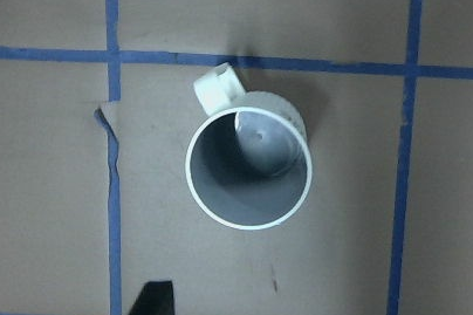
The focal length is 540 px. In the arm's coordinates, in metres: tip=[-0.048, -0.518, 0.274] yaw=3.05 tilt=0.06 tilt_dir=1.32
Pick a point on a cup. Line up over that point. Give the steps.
Cup: pixel (249, 169)
Going straight down, the gripper lands at: (312, 113)
Gap right in the picture: about -0.051 m
Gap up in the picture: about -0.047 m
Picture right, in the arm's axes = (cos(yaw), sin(yaw)) = (cos(3.05), sin(3.05)) = (-0.996, 0.091)
Picture up, in the arm's axes = (-sin(yaw), cos(yaw)) = (-0.091, -0.996)
Move = gap right * picture right + gap up * picture up = -0.051 * (-0.996, 0.091) + (-0.047) * (-0.091, -0.996) = (0.055, 0.042) m
Goal = tip + move = (-0.048, -0.518) + (0.055, 0.042) = (0.007, -0.476) m
Distance to move = sqrt(0.055^2 + 0.042^2) = 0.069 m
Lined up to begin with (within 0.02 m)? 0.069 >= 0.02, so no
